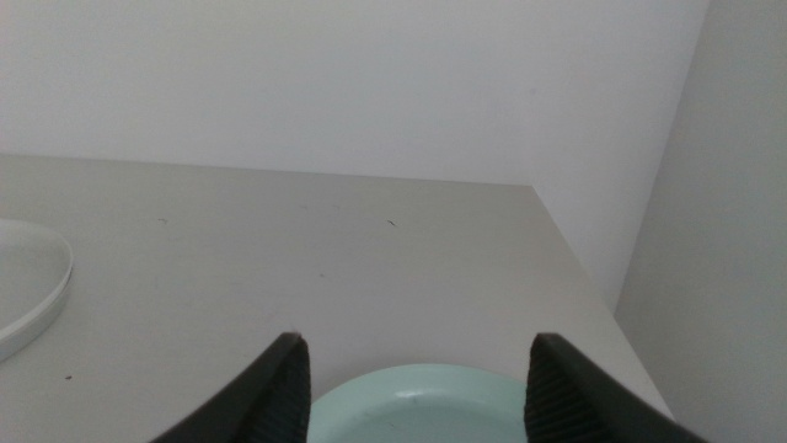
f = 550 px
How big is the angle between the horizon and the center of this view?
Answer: 26°
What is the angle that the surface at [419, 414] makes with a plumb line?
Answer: 83°
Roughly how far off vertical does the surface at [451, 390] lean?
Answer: 39°
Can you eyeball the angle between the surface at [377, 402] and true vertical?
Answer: 44°
